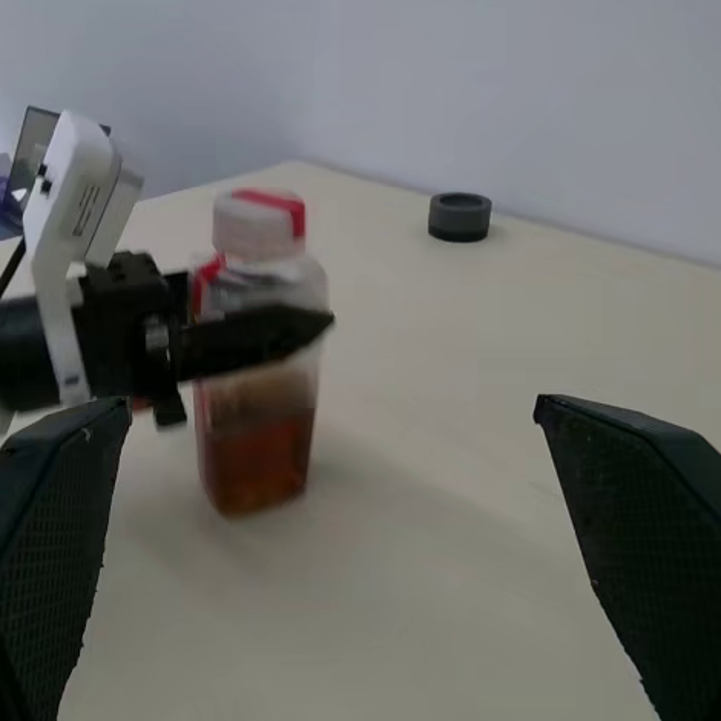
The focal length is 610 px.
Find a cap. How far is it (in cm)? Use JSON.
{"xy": [258, 224], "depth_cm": 23.0}
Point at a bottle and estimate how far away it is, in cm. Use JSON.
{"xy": [255, 413], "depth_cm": 26.0}
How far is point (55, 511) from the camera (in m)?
0.070
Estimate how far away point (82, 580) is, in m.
0.077
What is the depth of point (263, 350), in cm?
23.8
